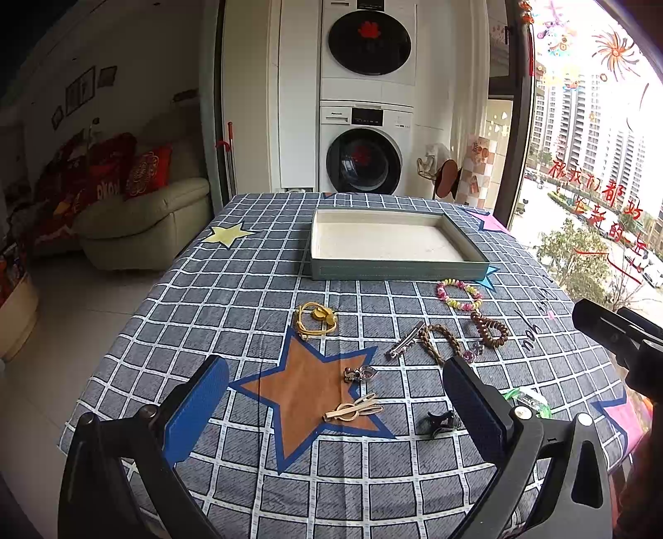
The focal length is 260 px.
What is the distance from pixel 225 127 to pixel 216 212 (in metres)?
0.544

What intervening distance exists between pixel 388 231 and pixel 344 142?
1178 millimetres

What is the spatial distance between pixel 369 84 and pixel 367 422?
1.678 meters

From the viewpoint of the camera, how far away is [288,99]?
4.200 ft

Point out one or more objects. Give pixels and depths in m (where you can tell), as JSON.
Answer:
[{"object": "sofa", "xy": [145, 224], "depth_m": 0.983}, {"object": "pastel bead bracelet", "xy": [459, 294]}, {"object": "silver clip", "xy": [405, 345], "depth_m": 0.274}, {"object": "shallow grey tray", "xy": [398, 271], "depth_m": 0.366}, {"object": "brown coil tie", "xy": [490, 329]}, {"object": "gold hair clip", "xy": [352, 408], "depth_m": 0.214}]

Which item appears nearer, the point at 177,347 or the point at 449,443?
the point at 449,443

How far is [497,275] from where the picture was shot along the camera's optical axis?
0.398 meters

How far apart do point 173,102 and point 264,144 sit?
1.371m

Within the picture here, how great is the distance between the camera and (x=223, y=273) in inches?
15.11

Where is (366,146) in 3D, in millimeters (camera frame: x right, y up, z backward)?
(192, 821, -1369)

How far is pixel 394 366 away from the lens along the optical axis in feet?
0.841

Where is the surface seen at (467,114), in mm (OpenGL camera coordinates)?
(822, 1043, -1166)

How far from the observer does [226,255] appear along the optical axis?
0.428 m

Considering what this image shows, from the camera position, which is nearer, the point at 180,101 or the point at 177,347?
the point at 177,347

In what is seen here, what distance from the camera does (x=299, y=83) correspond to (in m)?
1.214

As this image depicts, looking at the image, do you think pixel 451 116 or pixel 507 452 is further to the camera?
pixel 451 116

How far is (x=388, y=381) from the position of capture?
24.2 cm

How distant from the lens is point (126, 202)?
103.4 centimetres
